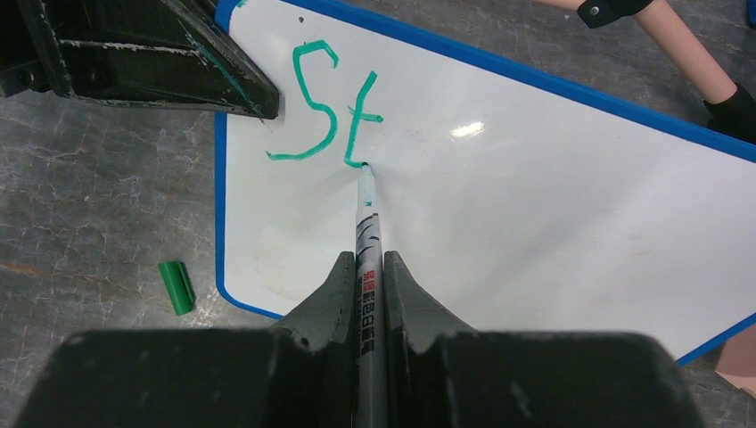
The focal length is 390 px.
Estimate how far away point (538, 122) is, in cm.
16.3
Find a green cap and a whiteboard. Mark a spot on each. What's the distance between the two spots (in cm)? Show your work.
Green cap: pixel (171, 267), depth ≈ 28.5 cm
Whiteboard: pixel (568, 209), depth ≈ 18.7 cm
Gap across the image ≈ 25.0 cm
Depth gap = 28.5 − 18.7 = 9.8 cm
Straight-line distance = √(gap across the image² + depth gap²) = √(25.0² + 9.8²) = 26.9 cm
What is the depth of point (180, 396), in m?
0.029
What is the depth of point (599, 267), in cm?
20.5
